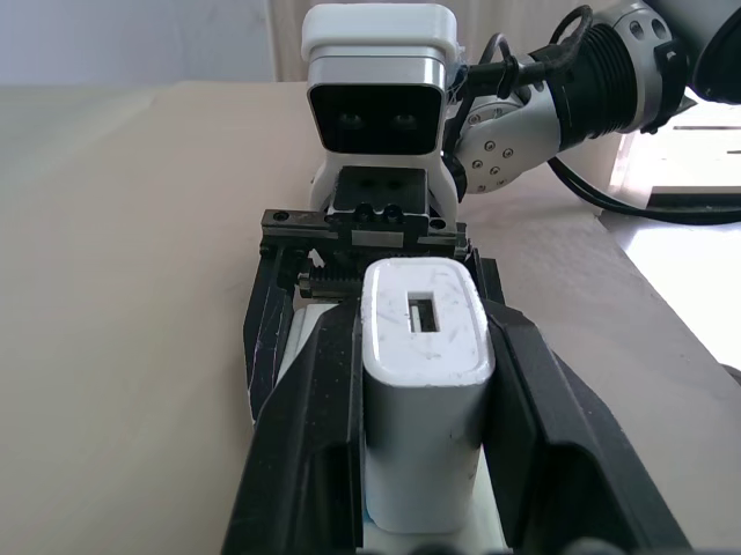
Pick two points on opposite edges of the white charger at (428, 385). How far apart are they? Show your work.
Actual size ≈ 5.7 cm
Edge pixels: (425, 258), (432, 532)
Size in pixels = √((432 - 425)² + (532 - 258)²) = 274 px
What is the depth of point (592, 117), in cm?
24.3
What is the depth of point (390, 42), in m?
0.135
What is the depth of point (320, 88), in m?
0.139
